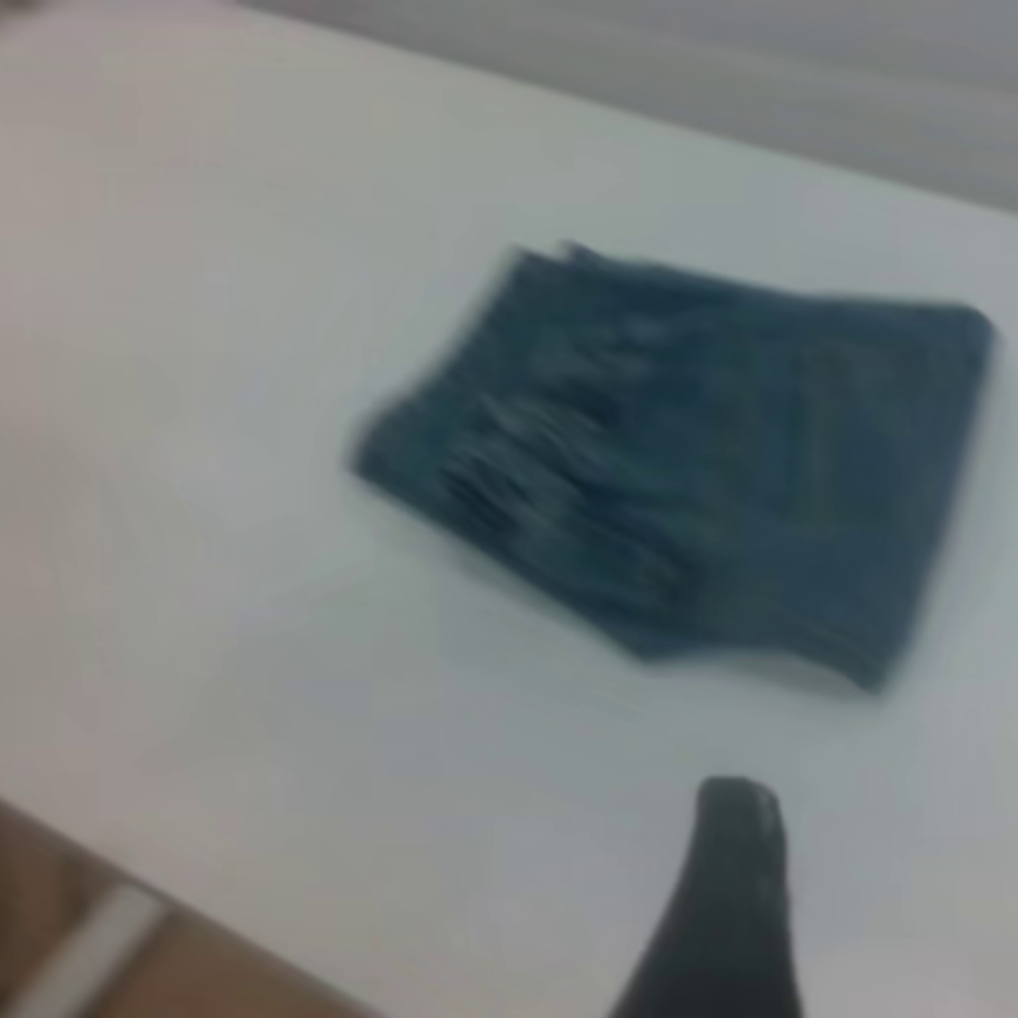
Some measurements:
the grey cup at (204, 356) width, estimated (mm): Not found.
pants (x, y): (688, 497)
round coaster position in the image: No round coaster visible.
